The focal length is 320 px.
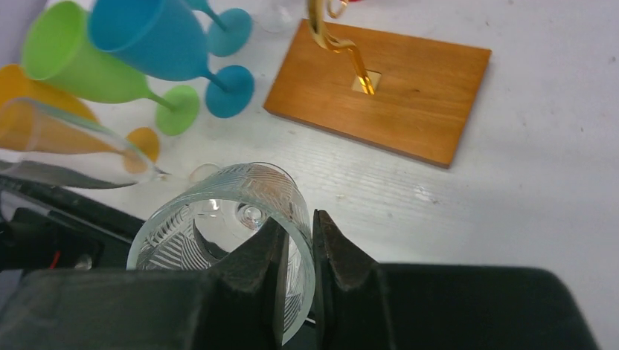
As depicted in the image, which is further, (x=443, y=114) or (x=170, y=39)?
(x=443, y=114)

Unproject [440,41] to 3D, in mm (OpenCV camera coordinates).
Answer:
(139, -143, 343)

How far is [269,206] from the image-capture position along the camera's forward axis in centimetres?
11.9

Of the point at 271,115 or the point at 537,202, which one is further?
the point at 271,115

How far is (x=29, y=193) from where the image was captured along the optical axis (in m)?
0.520

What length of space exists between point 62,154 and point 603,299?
0.420 m

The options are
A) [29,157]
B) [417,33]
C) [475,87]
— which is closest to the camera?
[29,157]

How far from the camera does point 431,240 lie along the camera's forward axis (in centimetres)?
30.5

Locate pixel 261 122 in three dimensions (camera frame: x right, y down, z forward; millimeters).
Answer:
(-59, -65, 395)

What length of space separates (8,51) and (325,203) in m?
0.688

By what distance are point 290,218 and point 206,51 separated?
0.267 metres

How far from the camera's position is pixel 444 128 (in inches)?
11.95

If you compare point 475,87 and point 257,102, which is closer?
point 475,87

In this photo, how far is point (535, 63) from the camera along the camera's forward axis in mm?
307

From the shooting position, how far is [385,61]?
0.338 metres

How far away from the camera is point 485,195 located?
298mm

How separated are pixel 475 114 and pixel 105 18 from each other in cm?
36.1

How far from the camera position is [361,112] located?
335mm

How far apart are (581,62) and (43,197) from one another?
2.364 feet

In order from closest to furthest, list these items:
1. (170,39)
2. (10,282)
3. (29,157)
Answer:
(29,157) → (170,39) → (10,282)

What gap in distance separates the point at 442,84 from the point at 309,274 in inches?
10.41

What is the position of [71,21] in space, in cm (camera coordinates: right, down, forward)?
(-23.7, -15.3, 31.4)

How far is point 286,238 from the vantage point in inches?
4.45
